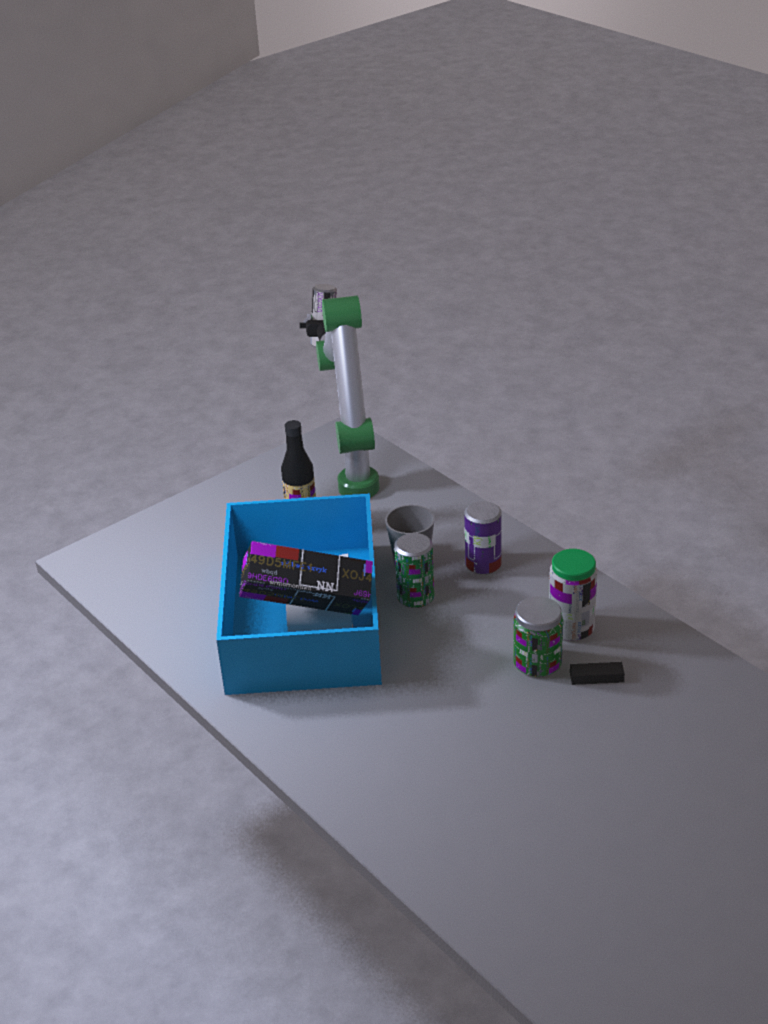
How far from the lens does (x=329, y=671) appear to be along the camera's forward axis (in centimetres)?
234.7

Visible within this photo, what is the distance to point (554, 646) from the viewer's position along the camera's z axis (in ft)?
7.645

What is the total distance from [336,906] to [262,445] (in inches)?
69.75

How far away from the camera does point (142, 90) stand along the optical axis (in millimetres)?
6593

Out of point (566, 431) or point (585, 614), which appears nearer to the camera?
point (585, 614)

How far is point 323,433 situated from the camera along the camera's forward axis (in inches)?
118.19

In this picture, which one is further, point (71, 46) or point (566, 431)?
point (71, 46)

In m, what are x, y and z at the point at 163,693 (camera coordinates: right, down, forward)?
(-0.537, 0.442, 3.496)

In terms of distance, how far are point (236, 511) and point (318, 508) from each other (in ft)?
0.489

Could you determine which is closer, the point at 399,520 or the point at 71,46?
the point at 399,520

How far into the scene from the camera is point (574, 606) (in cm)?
238.3

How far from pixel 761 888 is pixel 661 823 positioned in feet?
0.564

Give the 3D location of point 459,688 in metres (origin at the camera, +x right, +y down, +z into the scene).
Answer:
(0.124, 0.289, 2.353)

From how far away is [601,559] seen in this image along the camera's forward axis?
3.841 metres

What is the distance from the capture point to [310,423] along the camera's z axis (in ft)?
14.649

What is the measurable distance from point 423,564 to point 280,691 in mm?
331

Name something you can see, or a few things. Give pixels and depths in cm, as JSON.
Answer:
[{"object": "box", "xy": [306, 578], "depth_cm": 231.8}, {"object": "can", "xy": [483, 537], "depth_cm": 253.8}]

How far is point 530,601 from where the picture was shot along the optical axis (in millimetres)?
2346
